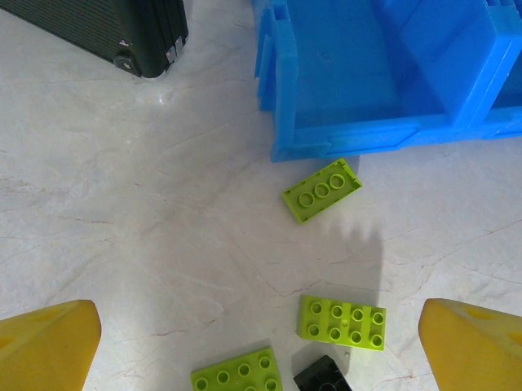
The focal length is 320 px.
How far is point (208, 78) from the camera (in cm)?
30.4
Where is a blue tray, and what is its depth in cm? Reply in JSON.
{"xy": [361, 76], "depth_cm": 31.5}
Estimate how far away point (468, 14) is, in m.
0.222
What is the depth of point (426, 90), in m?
0.274
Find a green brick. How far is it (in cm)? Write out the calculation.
Location: (307, 199)
Edge pixels: (290, 209), (352, 171)
Size in pixels = sqrt((352 - 290)^2 + (209 - 171)^2) = 73 px
Actual size ≈ 6.5 cm
Distance = focal length * actual size / size in pixels = 320 * 6.5 / 73 = 28.5 cm
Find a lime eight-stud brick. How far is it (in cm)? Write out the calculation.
Location: (249, 372)
Edge pixels: (201, 369), (277, 369)
Size in pixels = 277 - 201 = 76 px
Actual size ≈ 5.7 cm
Distance = focal length * actual size / size in pixels = 320 * 5.7 / 76 = 24.0 cm
